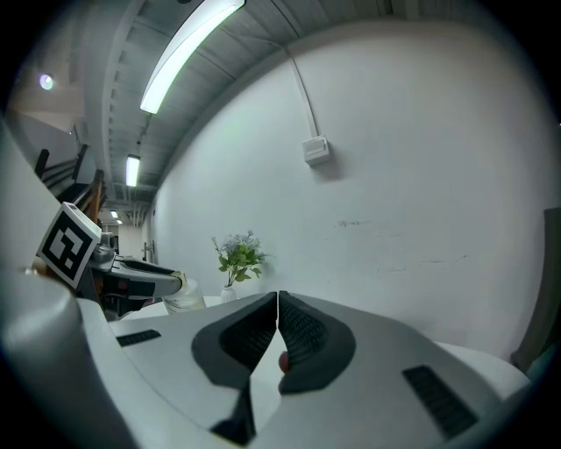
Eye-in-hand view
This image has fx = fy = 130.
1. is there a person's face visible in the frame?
no
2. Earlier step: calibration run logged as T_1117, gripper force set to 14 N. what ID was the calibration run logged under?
T_1117
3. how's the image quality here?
Wide fisheye view with dark corners, a bit soft, and the ceiling lights are blown out.
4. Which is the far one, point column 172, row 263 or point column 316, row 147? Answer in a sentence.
Of the two, point column 172, row 263 and point column 316, row 147, the farther is point column 172, row 263.
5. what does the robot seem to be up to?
looks like tabletop manipulation, exact task unclear
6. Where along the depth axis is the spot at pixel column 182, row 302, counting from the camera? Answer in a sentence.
The spot at pixel column 182, row 302 is at a depth of 14.4 cm.
